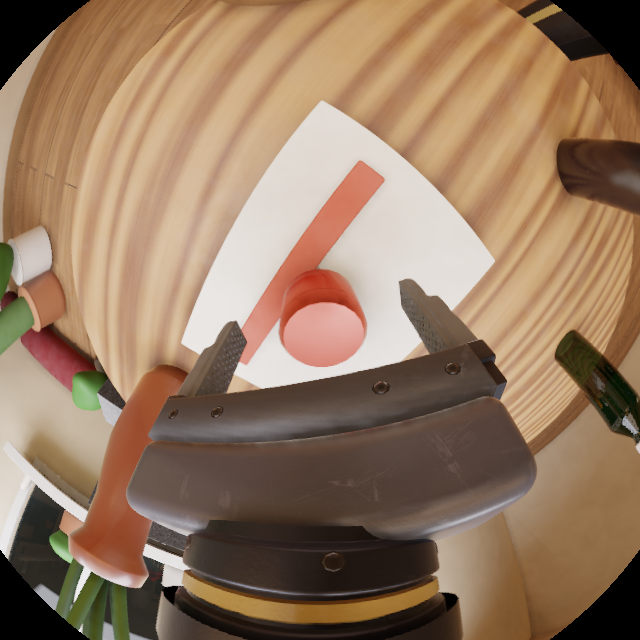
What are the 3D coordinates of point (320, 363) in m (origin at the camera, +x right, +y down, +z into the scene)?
(0.000, 0.033, 0.176)

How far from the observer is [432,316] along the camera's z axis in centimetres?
10.1

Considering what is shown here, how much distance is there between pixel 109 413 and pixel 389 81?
1124 mm

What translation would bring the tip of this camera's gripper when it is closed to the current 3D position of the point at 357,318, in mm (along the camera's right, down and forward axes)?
(27, 3, 0)

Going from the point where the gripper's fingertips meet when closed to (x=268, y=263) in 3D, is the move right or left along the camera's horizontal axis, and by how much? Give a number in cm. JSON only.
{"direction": "left", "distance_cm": 4.1}

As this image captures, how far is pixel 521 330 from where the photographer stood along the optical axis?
0.868 ft

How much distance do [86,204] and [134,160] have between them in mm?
105

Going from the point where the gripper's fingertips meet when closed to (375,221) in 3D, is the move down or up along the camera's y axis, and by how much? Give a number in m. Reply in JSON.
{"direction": "up", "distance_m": 0.073}

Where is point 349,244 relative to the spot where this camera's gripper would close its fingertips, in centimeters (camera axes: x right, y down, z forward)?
(2.5, -5.6, 2.5)

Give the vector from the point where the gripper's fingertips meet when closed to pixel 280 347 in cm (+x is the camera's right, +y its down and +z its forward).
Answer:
(-3.8, 3.2, 7.7)

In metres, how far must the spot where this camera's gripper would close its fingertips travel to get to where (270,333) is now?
0.084

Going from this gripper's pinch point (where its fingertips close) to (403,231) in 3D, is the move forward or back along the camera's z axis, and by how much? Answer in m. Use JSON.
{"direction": "forward", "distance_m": 0.019}

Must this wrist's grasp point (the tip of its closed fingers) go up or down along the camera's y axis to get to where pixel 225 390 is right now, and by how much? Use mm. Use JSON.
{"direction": "down", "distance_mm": 44}

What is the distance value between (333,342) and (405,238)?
0.103 metres

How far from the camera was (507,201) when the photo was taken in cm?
18.0

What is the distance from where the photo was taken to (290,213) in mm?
169

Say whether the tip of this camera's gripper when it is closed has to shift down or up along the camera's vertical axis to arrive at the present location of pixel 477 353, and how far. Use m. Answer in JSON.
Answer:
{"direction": "down", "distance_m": 0.016}

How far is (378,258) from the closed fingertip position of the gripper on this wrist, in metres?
0.075

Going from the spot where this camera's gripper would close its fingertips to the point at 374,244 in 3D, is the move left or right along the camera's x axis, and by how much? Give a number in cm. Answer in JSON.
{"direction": "right", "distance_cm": 4.6}

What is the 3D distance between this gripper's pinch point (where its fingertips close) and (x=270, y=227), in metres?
0.080
